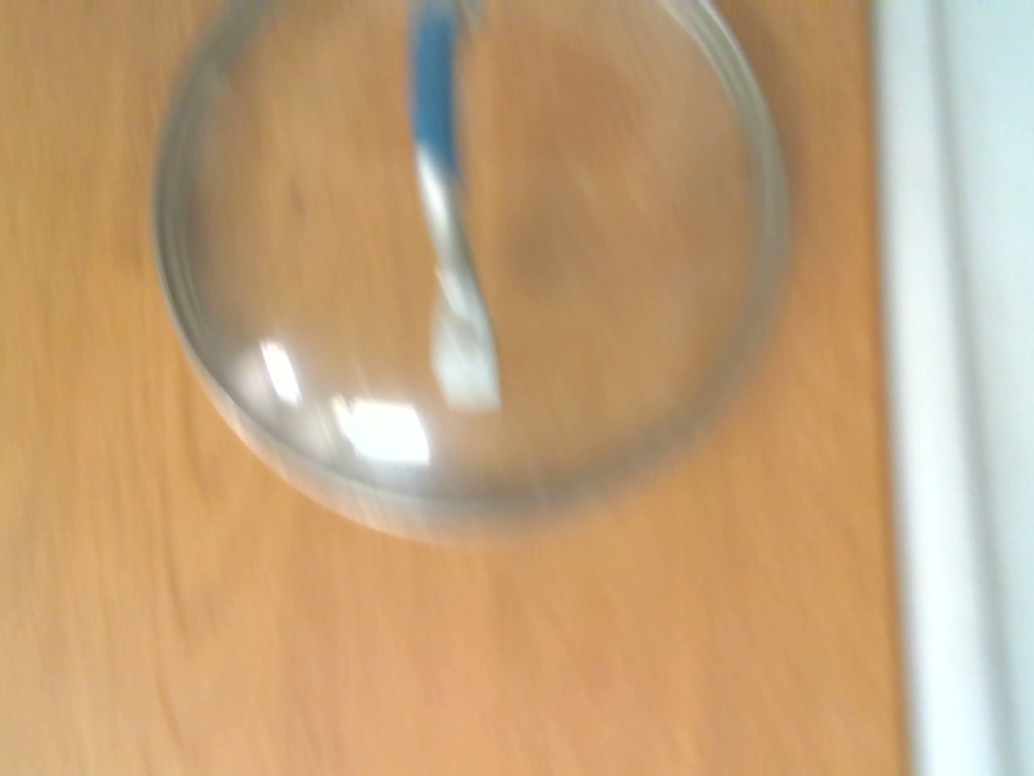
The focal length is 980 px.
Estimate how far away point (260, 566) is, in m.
0.253
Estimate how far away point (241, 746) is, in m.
0.247
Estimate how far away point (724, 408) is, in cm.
25.7
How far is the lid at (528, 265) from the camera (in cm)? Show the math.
Real span ≈ 16.5 cm
Opposite edges: (160, 265), (781, 265)
Apparent span = 781 - 160 = 621 px
Depth = focal length * real span / apparent span = 980 * 16.5 / 621 = 26.0 cm
